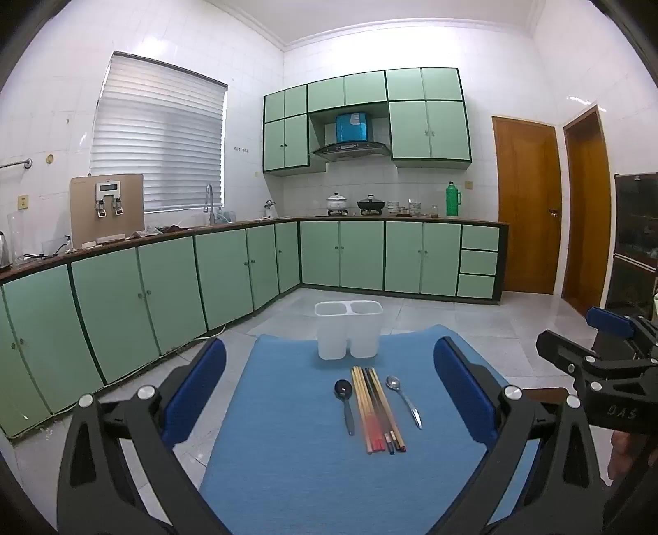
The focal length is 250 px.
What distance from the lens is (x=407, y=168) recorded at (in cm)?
267.1

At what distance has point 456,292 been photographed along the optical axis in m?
2.229

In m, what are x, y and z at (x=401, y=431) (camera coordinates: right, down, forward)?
(0.116, 0.265, 0.345)

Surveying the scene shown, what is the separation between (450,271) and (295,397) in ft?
7.054

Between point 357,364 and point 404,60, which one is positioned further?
point 404,60

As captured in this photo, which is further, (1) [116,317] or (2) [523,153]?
(2) [523,153]

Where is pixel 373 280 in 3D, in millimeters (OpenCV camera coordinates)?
(429, 104, 2552)

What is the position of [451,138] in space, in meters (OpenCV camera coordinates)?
(1.161, -1.269, 2.004)

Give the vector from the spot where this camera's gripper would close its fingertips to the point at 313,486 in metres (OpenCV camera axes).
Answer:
(-0.023, 0.258, 0.119)

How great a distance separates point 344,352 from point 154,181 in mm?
2016

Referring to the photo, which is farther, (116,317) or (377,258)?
(377,258)

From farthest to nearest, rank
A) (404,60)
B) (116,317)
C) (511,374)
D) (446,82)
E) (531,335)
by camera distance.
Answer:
(404,60) > (446,82) > (531,335) > (511,374) > (116,317)

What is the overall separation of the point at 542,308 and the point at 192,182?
11.928 feet

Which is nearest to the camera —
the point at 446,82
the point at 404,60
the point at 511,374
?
the point at 511,374

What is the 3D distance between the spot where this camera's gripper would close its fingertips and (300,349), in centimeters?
53.0

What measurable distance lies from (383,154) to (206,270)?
2.235 metres

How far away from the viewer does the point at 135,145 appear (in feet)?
4.457

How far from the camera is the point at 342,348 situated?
22.58 inches

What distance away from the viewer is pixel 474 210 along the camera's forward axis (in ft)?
8.143

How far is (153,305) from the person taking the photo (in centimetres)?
122.2

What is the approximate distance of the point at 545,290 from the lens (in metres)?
2.280

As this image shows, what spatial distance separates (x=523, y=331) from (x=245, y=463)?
2.089 metres

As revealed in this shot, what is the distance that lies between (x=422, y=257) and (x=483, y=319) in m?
0.829

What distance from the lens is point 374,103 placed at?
7.265 feet

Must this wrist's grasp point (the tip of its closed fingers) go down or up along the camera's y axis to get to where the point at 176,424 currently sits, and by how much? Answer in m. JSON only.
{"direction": "down", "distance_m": 0.020}

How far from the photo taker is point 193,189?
199.5cm

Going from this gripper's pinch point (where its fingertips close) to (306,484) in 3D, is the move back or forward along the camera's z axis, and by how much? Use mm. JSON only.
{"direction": "forward", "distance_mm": 122}
